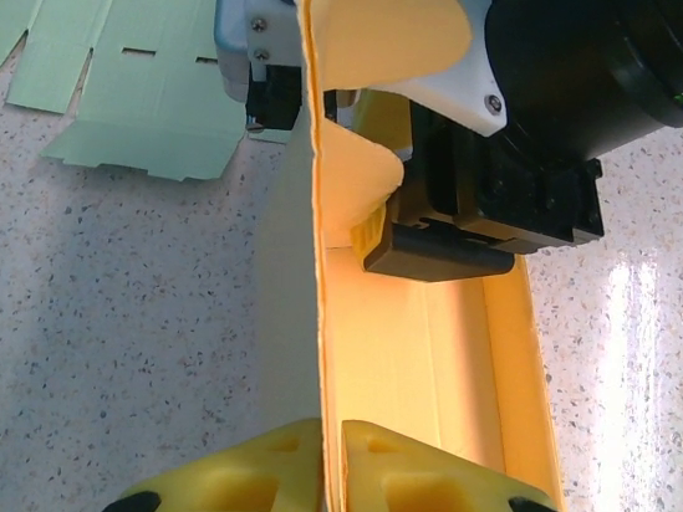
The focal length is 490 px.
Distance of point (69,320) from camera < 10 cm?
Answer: No.
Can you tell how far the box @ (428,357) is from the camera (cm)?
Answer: Depth: 21.8 cm.
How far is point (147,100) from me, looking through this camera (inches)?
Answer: 10.8 in, roughly.
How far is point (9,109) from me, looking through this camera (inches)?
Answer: Its depth is about 10.9 in.
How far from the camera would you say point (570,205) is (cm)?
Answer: Estimated at 15.5 cm.
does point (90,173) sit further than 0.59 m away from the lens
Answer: No.
